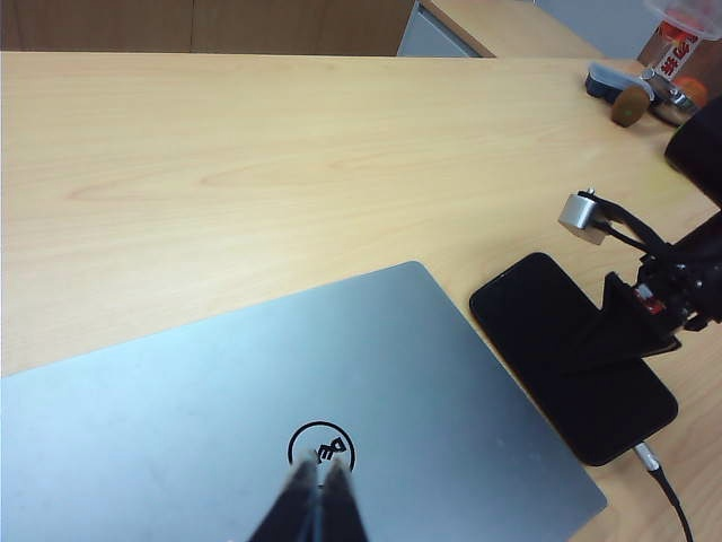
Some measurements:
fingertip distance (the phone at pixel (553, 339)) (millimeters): 361
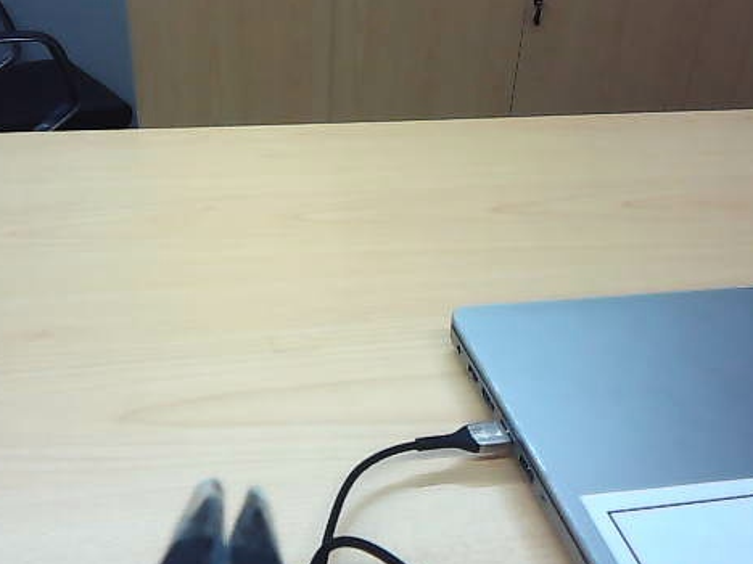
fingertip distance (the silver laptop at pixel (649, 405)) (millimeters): 284
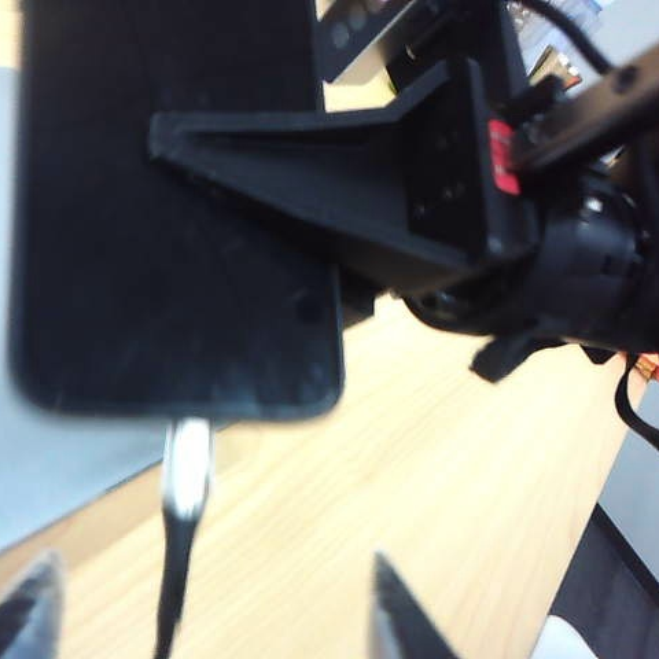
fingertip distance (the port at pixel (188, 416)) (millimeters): 44
